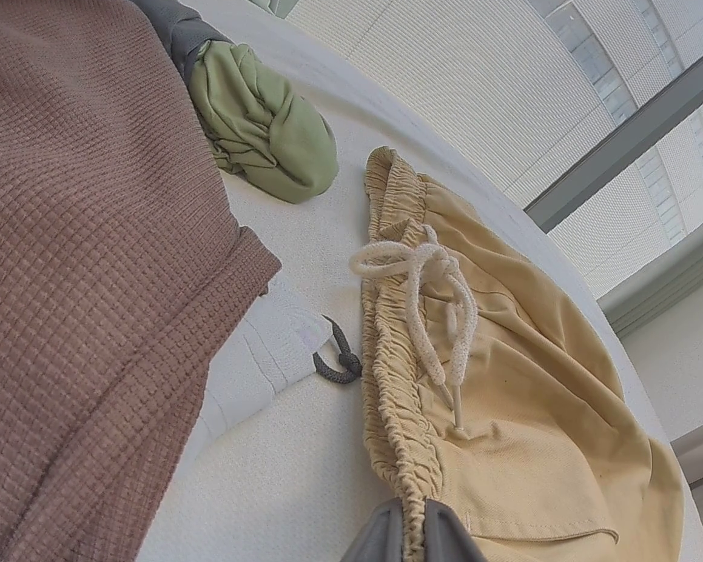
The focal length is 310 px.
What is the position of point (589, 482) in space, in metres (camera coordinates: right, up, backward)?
(0.118, -0.098, -0.107)

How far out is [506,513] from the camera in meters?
0.090

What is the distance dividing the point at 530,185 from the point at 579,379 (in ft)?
4.675

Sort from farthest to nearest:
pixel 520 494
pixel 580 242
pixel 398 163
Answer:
pixel 580 242
pixel 398 163
pixel 520 494

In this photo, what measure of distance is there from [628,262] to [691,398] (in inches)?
35.50

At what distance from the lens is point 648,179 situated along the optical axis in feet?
3.585

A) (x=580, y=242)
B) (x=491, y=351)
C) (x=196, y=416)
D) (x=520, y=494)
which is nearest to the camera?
(x=196, y=416)

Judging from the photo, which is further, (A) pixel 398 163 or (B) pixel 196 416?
(A) pixel 398 163

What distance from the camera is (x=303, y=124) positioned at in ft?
0.621

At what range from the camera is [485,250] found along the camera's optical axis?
18.8 cm

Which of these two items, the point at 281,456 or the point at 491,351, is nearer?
the point at 281,456

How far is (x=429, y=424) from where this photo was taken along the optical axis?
0.346 ft

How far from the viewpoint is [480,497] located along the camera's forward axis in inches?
3.77

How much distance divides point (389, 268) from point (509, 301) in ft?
0.274

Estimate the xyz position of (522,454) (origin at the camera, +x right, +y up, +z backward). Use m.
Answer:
(0.082, -0.083, -0.122)

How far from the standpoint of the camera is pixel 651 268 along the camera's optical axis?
126.1 centimetres

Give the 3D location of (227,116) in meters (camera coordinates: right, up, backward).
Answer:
(-0.071, 0.093, -0.168)

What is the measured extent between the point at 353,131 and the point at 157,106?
0.273 meters

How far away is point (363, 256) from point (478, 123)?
127.1cm

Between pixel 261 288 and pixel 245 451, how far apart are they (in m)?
0.053

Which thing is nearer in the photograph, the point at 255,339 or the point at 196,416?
the point at 196,416

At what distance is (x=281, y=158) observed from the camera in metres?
0.183

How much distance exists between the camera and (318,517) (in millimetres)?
82
